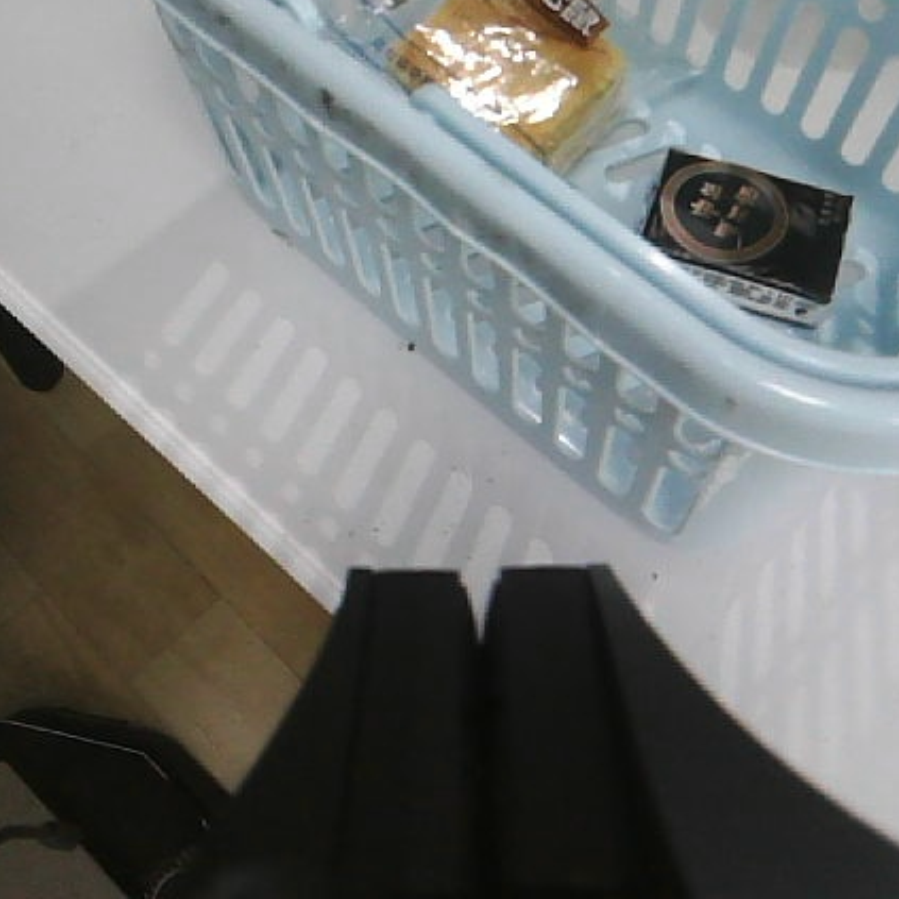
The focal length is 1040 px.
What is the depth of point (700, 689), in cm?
8.8
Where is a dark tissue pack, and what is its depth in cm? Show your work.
Pixel: (757, 234)
Edges: (651, 211), (837, 264)
Span in the image = √((837 - 651)² + (264 - 211)²) = 193 px
Real span ≈ 7.1 cm
Depth = focal length · real span / span in the image = 1040 · 7.1 / 193 = 38.3 cm
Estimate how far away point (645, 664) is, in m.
0.09
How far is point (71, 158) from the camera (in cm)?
45.1
